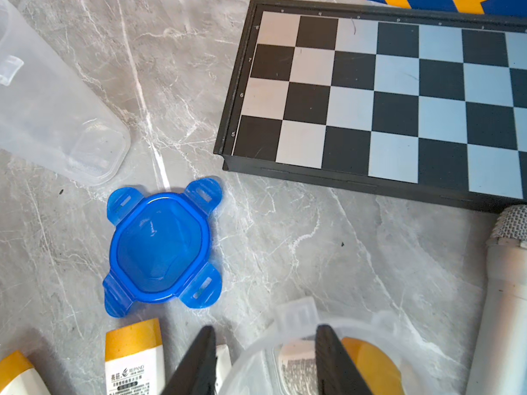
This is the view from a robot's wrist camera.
Say the move that gets the fingers lined up with the chessboard at column 443, row 103. Use m.

0.141 meters to the right and 0.033 meters up to line up with the chessboard at column 443, row 103.

Compared with the jaws, is the silver microphone at column 519, row 304 on the left or the right?

Going by the photo, right.

Would the gripper still be short of the chessboard at column 443, row 103 after advancing 0.4 meters in the direction it points? Write 1 for yes and 0 for no.

0

Along the approach vector, what's the offset from the TCP to the silver microphone at column 519, row 304, in m?

Roughly 0.072 meters.

